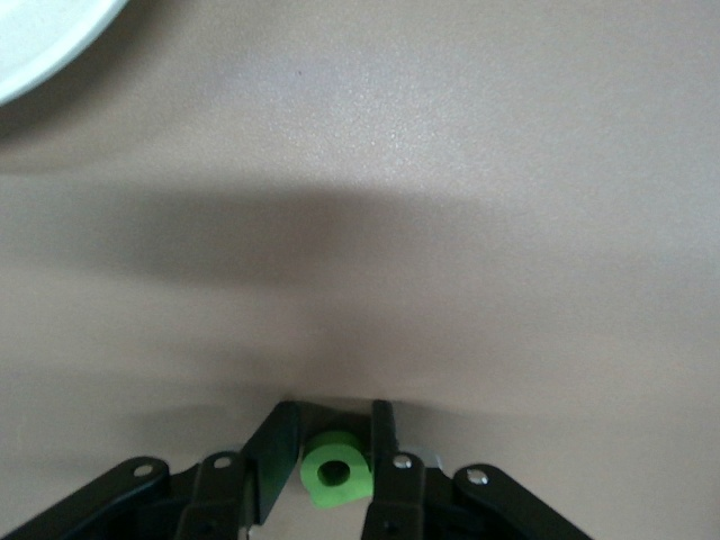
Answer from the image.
<question>is the point at x=199, y=512 nearer to camera compared to the point at x=208, y=231
a: Yes
b: No</question>
<answer>a: Yes</answer>
<question>The point at x=165, y=290 — depth?
a: 144 mm
b: 77 mm</question>
<answer>a: 144 mm</answer>
<question>closest to cam between the point at x=345, y=30 and the point at x=203, y=416?
a: the point at x=345, y=30
b: the point at x=203, y=416</question>
<answer>a: the point at x=345, y=30</answer>
<question>From this vantage point, how far off is the point at x=704, y=197?
a: 148 mm
b: 223 mm</question>
<answer>a: 148 mm</answer>
<question>So how far away from us is the point at x=71, y=415 in this picture?
a: 310 mm
b: 151 mm
c: 637 mm</question>
<answer>b: 151 mm</answer>
